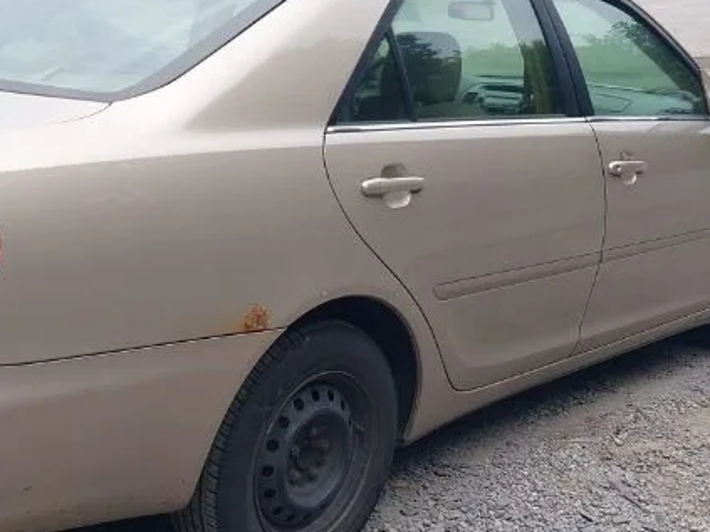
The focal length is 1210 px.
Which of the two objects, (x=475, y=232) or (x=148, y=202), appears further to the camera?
(x=475, y=232)

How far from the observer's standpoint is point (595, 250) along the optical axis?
3.96 metres

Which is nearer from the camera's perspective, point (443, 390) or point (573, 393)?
point (443, 390)

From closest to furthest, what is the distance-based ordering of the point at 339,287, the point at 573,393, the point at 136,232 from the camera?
the point at 136,232, the point at 339,287, the point at 573,393

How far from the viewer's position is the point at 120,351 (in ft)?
8.42

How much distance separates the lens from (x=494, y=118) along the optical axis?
3634 millimetres

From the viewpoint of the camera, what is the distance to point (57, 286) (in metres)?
2.43

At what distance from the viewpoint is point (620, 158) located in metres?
4.03

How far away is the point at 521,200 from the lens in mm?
3618

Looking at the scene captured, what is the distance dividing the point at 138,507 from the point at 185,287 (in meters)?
0.52

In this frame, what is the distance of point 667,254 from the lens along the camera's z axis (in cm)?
437

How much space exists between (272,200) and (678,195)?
200 cm

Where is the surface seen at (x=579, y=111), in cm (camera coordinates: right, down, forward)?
(71, -49, 396)

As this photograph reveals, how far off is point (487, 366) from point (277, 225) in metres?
1.07

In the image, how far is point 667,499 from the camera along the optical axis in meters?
3.83

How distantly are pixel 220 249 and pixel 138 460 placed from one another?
0.51m

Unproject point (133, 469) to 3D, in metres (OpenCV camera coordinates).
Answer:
(-0.49, 0.45, 2.67)

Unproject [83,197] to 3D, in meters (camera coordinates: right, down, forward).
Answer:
(-0.57, -0.14, 2.48)

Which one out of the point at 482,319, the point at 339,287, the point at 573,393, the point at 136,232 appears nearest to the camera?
the point at 136,232

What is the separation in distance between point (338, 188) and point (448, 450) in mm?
1397

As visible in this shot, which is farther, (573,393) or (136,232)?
(573,393)

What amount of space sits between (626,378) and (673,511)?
1.16 meters

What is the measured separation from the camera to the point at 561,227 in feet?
12.5
